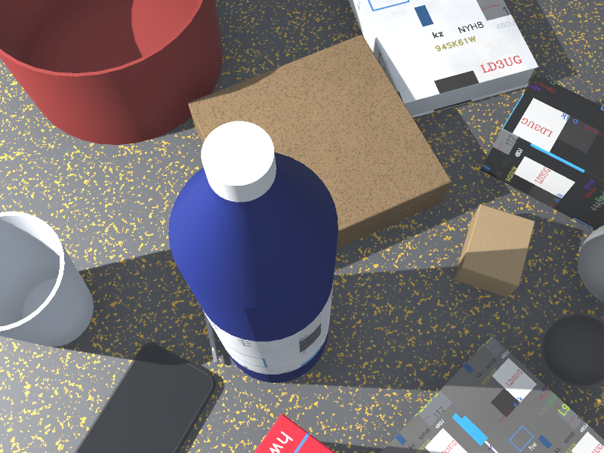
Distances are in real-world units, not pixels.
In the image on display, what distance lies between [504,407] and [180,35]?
0.39m

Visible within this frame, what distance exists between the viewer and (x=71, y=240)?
0.59m

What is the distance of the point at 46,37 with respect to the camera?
0.67 metres

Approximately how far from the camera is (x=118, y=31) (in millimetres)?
674

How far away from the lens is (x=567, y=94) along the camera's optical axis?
0.56m

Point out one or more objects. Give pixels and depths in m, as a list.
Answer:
- box [494,251]: 0.547 m

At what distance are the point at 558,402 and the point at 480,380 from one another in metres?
0.06

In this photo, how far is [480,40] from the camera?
2.068ft

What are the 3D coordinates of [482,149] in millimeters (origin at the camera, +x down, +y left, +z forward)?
(-72, -169, 622)

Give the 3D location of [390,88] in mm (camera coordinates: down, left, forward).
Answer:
(-124, -80, 598)

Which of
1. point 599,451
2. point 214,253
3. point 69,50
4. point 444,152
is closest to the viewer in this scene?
point 214,253

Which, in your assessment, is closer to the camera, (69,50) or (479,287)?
(479,287)

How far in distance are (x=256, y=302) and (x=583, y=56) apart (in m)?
0.49

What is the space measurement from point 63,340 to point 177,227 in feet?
0.87

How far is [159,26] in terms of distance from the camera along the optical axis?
2.216 ft

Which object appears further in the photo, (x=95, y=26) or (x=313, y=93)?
(x=95, y=26)

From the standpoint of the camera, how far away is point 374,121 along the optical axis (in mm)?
585

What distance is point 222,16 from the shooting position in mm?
684
